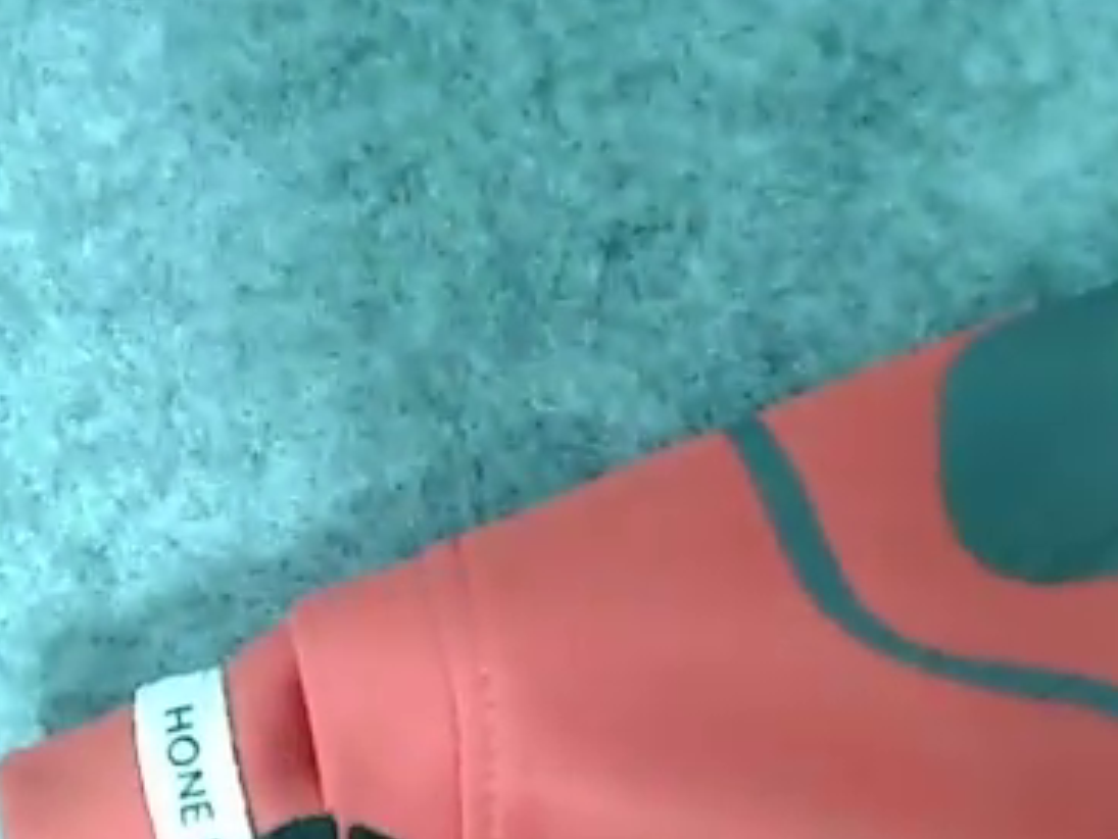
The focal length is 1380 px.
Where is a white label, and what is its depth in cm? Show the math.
Location: (191, 779)
Opposite edges: (145, 786), (238, 768)
Apparent size = √((238 − 145)² + (786 − 768)²) = 95 px
True size ≈ 1.0 cm
Distance from the camera = focal length × true size ÷ apparent size = 1380 × 1.0 ÷ 95 = 14.5 cm
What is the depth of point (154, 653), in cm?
16.9
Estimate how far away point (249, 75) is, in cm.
14.9
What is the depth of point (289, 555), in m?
0.17
